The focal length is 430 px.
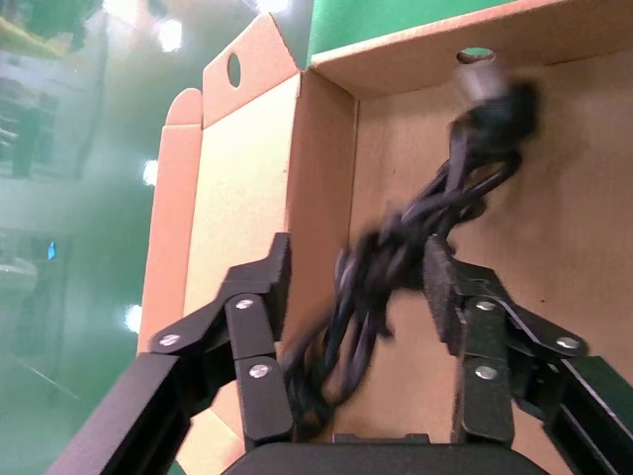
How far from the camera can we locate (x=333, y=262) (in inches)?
10.60

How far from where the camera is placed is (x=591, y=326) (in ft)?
0.62

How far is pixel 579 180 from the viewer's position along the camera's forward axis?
198 millimetres

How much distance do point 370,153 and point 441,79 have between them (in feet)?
0.20

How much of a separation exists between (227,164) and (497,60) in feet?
0.67

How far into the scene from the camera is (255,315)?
4.48 inches

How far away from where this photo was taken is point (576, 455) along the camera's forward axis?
95 mm

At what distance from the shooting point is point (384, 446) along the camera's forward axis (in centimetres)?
7.3

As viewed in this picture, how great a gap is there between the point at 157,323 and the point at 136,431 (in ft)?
1.05

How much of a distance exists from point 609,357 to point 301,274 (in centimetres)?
16.0

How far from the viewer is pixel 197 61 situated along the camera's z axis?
0.41m

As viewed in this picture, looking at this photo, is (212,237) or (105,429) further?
(212,237)

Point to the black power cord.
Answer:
(389, 257)

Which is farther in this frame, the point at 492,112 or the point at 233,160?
the point at 233,160

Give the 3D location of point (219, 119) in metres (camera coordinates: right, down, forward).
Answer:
(-0.079, -0.096, 0.355)

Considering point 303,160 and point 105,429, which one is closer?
point 105,429

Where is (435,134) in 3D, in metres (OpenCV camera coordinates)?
(0.068, -0.059, 0.245)

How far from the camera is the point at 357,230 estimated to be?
273 millimetres
